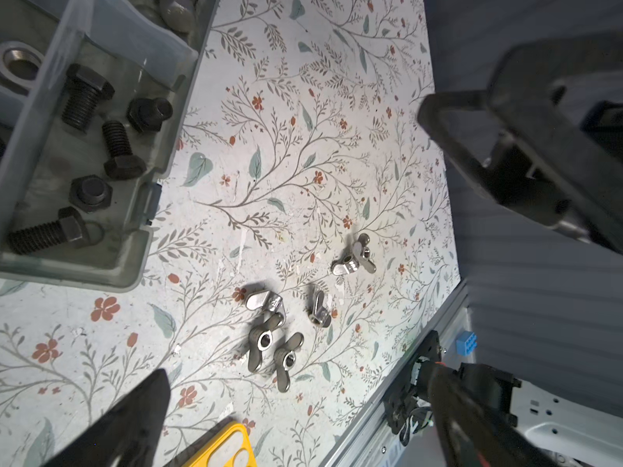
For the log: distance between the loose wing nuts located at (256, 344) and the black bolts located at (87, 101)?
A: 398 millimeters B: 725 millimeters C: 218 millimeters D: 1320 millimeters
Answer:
C
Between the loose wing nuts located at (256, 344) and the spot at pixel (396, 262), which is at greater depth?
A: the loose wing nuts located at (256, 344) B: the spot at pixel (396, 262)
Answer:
B
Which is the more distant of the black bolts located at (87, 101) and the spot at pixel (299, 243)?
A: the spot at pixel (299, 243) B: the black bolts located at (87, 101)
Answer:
A
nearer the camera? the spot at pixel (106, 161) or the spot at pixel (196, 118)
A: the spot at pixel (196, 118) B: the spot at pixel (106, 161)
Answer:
B
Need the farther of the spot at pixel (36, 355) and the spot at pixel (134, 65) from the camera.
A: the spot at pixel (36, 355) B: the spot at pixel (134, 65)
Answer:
B
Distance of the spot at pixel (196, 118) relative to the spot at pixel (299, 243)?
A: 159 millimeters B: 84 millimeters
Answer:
A
